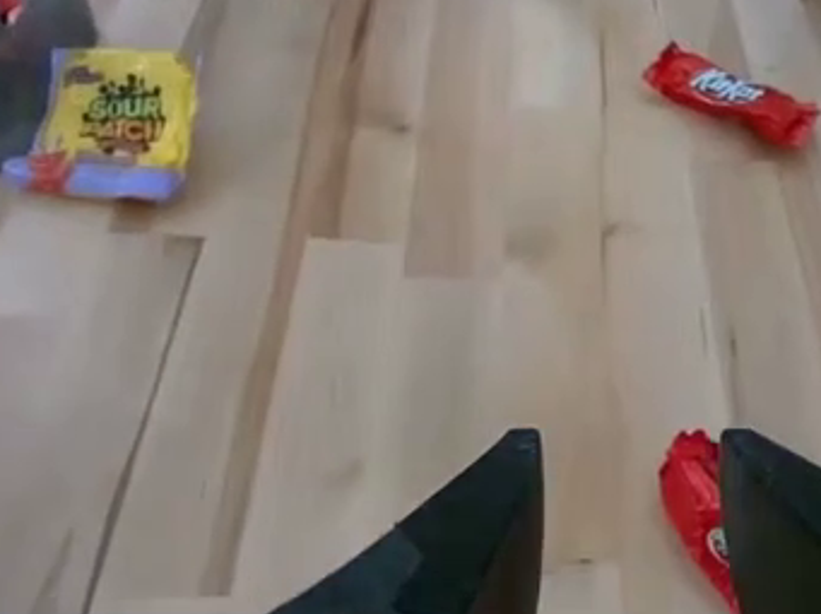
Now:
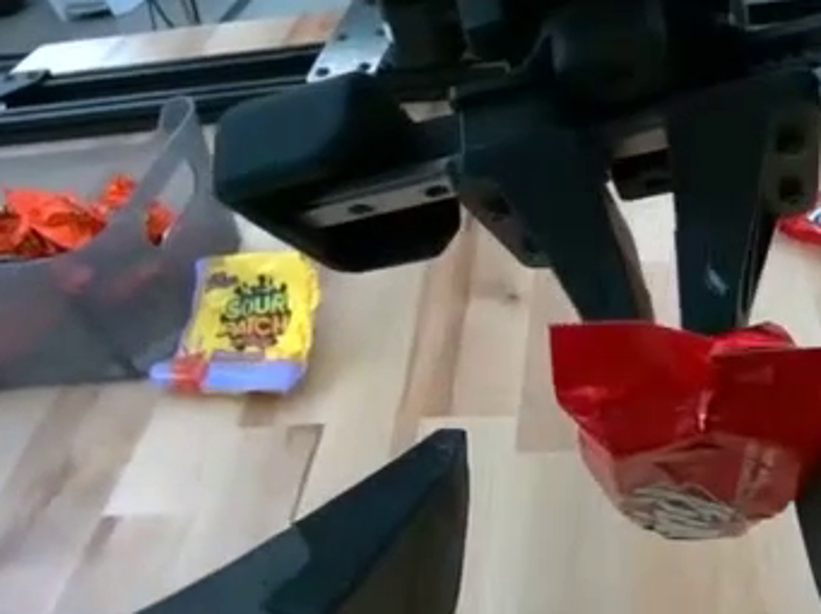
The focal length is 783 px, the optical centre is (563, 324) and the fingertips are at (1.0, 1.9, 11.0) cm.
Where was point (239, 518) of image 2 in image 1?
[117, 324]
